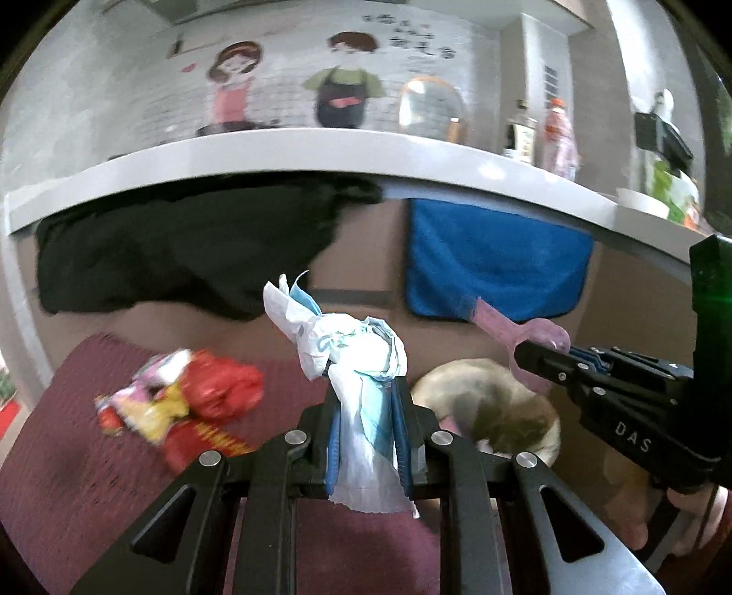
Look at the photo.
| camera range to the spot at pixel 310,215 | 30 cm. |
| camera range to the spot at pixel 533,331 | 17 cm. |
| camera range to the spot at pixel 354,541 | 19 cm. |
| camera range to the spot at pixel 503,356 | 47 cm. |
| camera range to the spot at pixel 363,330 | 14 cm. |
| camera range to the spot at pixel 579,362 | 12 cm. |
